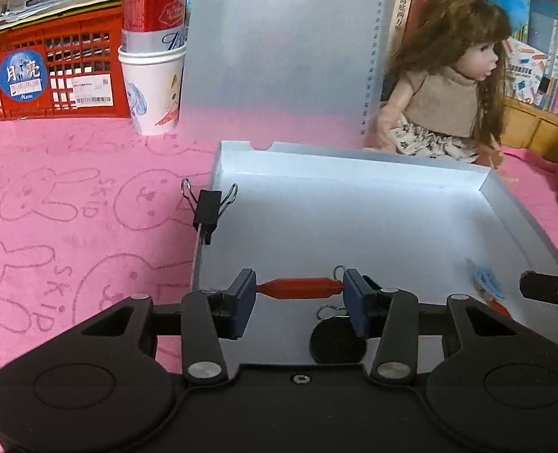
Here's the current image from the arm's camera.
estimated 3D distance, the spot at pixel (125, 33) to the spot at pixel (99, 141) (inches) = 4.9
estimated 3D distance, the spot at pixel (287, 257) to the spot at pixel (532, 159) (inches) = 19.1
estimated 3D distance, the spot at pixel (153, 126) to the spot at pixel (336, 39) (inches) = 8.6
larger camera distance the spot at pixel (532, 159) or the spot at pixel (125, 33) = spot at pixel (532, 159)
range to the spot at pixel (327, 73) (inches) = 12.4
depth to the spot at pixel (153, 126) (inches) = 12.7
